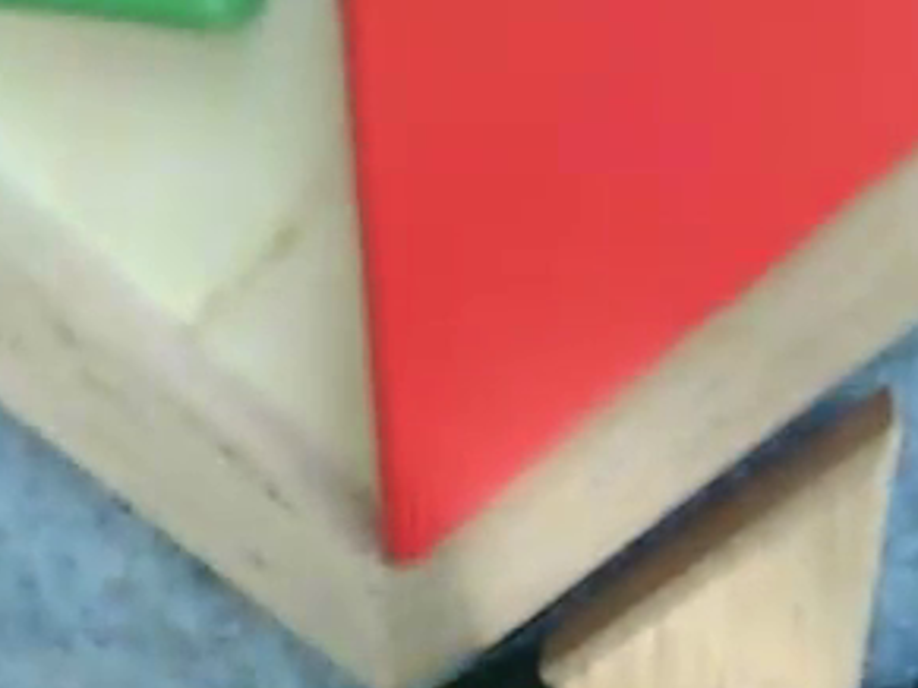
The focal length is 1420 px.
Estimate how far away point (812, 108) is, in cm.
8.2
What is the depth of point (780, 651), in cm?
10.3
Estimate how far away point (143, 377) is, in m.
0.095
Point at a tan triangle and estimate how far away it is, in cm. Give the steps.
Pixel: (717, 654)
Opposite edges: (579, 610), (862, 655)
Size in the image = sqrt((862 - 579)**2 + (655 - 610)**2) = 287 px
Real size ~ 2.2 cm
Distance from the camera = focal length * real size / size in the image = 1420 * 2.2 / 287 = 10.9 cm
